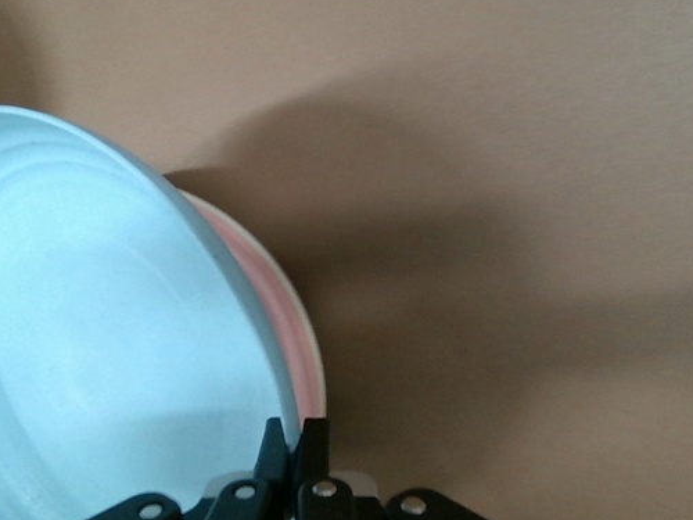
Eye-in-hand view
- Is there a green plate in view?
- No.
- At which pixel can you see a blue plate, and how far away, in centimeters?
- (69, 358), 21.1 centimetres
